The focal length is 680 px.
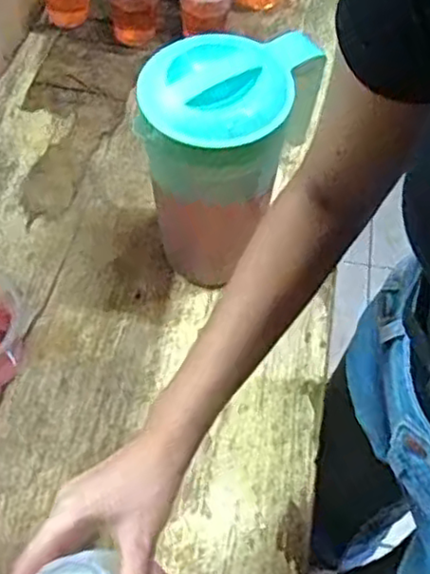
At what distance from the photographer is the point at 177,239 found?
68.8 centimetres

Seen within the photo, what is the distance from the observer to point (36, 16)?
2.799ft

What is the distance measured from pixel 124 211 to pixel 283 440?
29.4 centimetres

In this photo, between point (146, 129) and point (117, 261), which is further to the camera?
point (117, 261)

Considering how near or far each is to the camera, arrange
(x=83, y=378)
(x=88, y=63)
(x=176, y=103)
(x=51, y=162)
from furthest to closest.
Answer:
(x=88, y=63) → (x=51, y=162) → (x=83, y=378) → (x=176, y=103)

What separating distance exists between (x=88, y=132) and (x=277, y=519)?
0.473 meters

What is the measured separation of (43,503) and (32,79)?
0.503 m

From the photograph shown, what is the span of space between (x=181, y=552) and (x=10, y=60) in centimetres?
61.1

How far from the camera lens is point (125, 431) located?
62.5cm

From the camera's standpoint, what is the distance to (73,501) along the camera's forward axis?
1.456 feet

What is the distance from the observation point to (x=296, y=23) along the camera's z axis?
2.982 feet

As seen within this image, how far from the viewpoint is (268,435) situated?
62.7cm

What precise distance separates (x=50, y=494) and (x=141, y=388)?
11.7 centimetres

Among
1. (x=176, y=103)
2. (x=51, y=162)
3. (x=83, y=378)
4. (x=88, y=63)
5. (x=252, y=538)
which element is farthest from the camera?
(x=88, y=63)

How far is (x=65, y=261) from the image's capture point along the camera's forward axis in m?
0.710

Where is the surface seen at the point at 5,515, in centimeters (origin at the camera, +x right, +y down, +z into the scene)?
(-17.4, 18.7, 58.9)

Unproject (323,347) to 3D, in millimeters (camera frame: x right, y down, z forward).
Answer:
(105, 57, 670)

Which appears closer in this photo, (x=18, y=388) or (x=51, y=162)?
(x=18, y=388)

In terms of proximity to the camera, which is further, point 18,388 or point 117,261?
point 117,261

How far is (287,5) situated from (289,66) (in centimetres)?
45.4

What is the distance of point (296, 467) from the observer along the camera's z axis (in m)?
0.612

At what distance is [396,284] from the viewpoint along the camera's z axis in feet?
1.840

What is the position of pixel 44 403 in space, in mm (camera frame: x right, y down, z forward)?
(-156, 104, 635)
